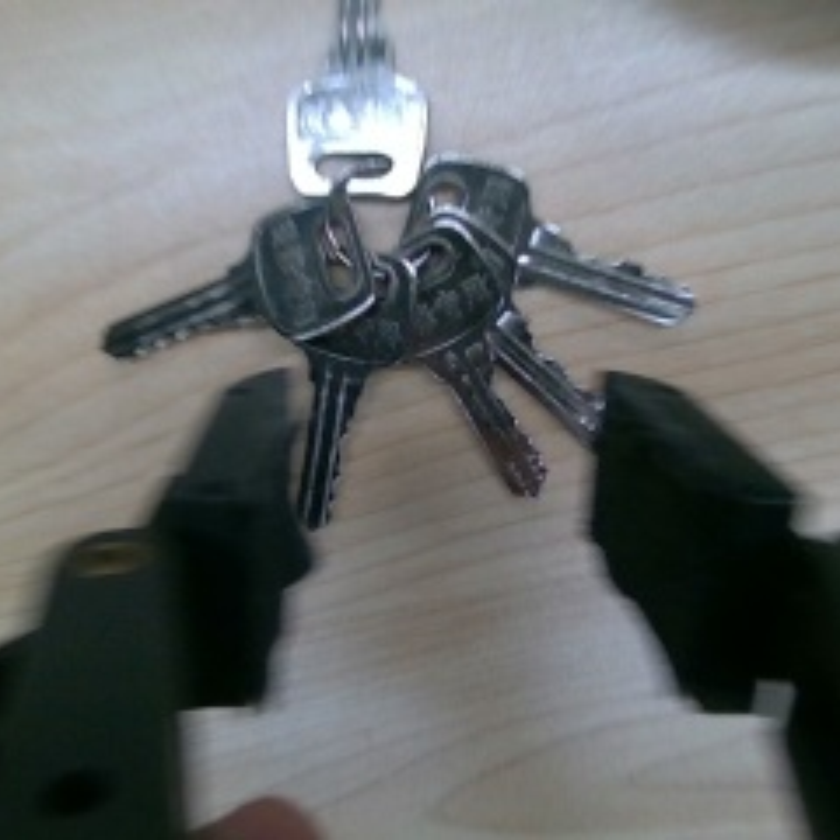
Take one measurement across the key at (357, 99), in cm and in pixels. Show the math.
Real size ≈ 2.3 cm
Opposite edges: (292, 99), (425, 99)
Size in the image = 425 − 292 = 133 px
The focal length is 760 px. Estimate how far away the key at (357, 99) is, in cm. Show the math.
Depth = focal length × real size ÷ size in the image = 760 × 2.3 ÷ 133 = 13.1 cm
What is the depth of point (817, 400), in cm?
13.4
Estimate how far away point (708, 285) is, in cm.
13.2
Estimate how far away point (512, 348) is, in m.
0.132
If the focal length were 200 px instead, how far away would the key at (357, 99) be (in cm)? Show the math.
Depth = focal length × real size ÷ size in the image = 200 × 2.3 ÷ 133 = 3.5 cm
